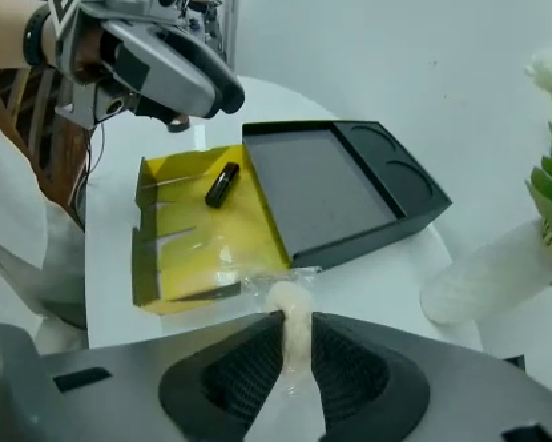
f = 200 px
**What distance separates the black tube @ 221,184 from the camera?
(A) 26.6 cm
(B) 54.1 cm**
A

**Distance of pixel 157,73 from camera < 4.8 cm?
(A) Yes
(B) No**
B

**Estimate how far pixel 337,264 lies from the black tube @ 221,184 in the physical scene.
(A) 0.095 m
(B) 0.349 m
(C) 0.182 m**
C

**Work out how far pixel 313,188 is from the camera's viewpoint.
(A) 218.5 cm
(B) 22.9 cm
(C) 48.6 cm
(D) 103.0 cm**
B

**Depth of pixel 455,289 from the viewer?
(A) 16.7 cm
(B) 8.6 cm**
A

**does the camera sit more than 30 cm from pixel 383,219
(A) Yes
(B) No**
B

